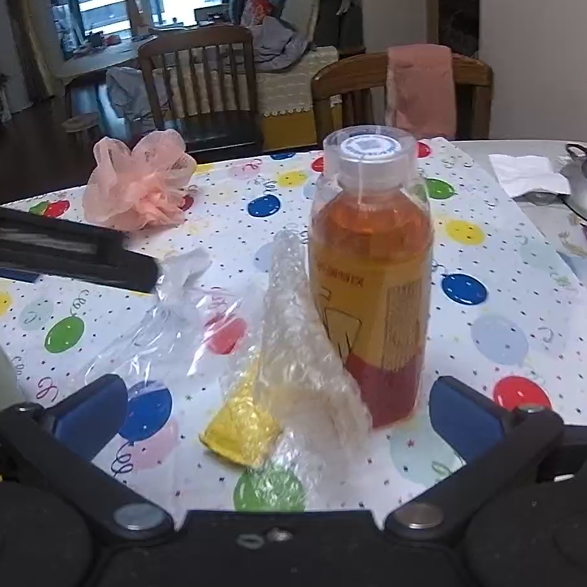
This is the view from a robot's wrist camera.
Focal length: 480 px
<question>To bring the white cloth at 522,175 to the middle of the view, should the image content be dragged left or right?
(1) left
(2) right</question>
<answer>(1) left</answer>
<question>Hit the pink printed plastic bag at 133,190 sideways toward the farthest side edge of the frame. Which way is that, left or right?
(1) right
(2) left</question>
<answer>(1) right</answer>
